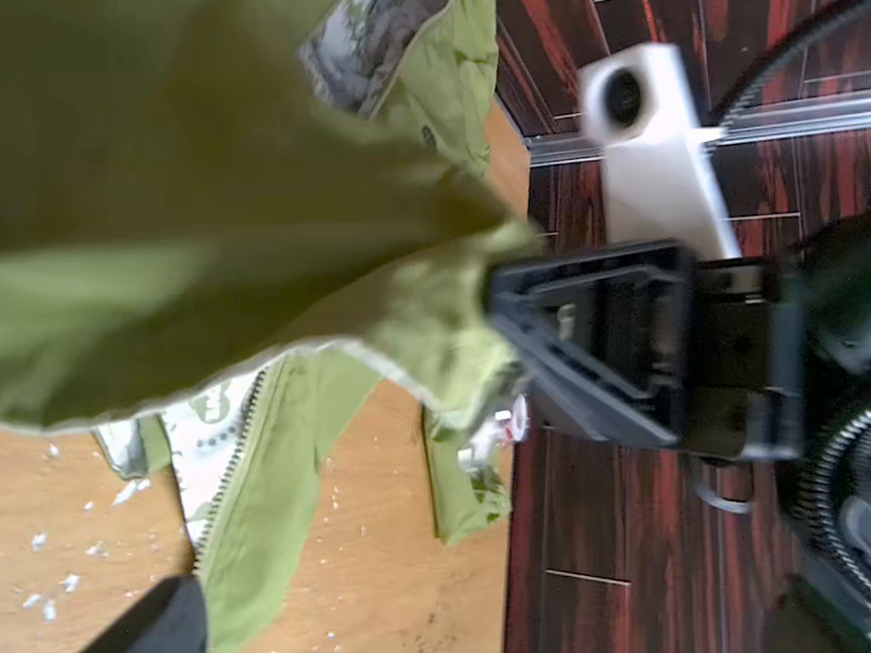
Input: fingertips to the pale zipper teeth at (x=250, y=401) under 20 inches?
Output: Yes
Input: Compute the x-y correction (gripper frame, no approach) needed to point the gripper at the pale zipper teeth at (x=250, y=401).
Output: 4.9 inches to the left, 5.0 inches down
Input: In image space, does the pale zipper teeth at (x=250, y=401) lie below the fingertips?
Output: No
